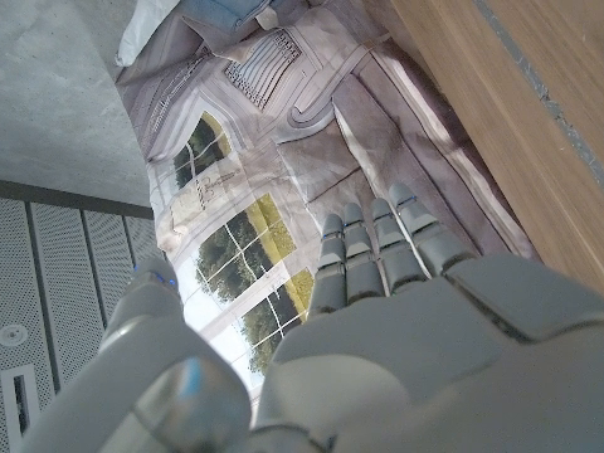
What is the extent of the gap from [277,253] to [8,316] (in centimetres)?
110.6

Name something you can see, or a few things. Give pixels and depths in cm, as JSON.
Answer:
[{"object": "curtain", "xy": [254, 189], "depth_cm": 69.6}]

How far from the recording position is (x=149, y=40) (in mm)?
944

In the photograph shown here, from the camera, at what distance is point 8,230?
1.217m

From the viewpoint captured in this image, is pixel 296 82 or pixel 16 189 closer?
pixel 296 82

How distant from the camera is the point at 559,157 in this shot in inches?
11.29

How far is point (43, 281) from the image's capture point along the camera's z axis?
1227 millimetres

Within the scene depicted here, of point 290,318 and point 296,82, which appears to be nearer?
point 290,318

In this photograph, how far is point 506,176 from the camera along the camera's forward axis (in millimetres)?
444

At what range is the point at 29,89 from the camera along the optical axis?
101.0 centimetres

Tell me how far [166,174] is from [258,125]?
31.8 cm

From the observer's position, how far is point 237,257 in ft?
2.243

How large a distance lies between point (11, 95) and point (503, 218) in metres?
1.433

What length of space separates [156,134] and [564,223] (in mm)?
1015

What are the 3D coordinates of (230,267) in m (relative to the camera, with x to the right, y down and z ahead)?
(-0.164, 0.091, 0.691)

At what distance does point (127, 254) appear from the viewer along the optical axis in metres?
1.559

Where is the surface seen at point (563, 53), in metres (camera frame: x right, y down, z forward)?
(0.229, -0.140, 0.223)

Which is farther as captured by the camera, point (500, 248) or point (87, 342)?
point (87, 342)
